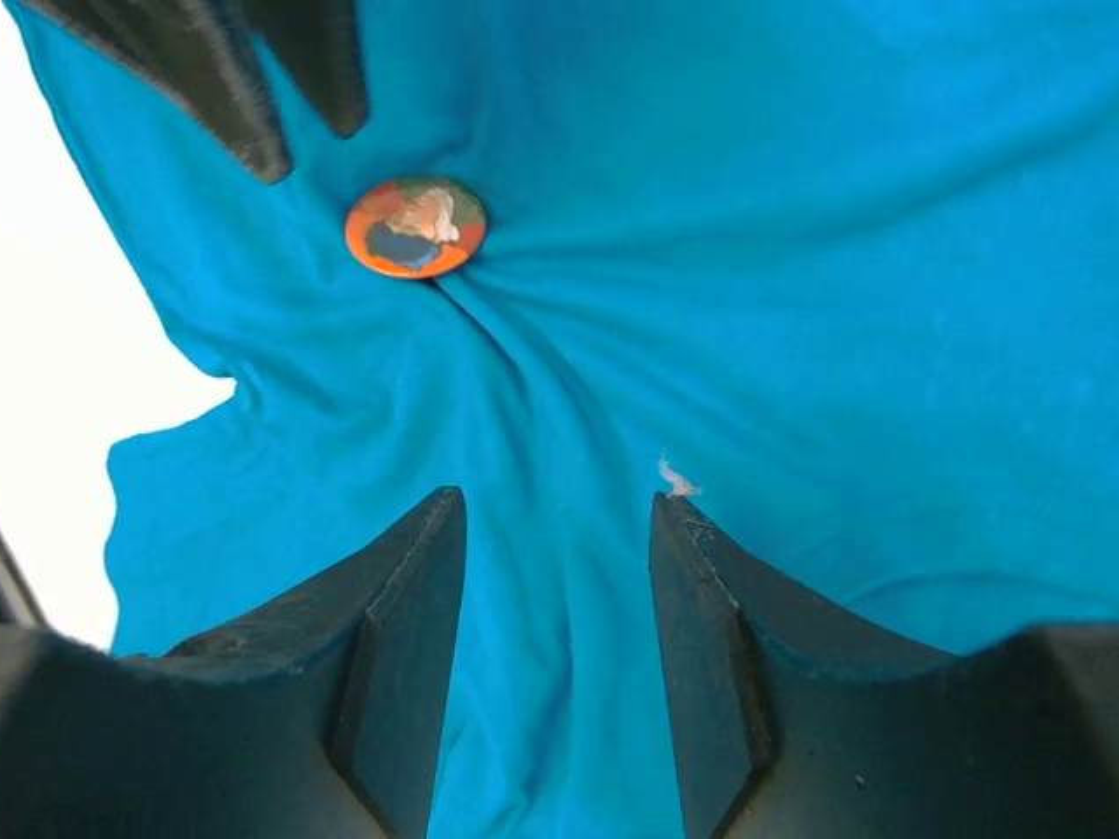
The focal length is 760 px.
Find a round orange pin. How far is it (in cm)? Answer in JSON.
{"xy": [418, 222], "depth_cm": 23.8}
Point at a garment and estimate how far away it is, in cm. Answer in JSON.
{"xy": [892, 266], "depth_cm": 20.9}
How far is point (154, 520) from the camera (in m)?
0.285
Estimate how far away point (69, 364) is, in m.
0.300
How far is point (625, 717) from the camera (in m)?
0.228
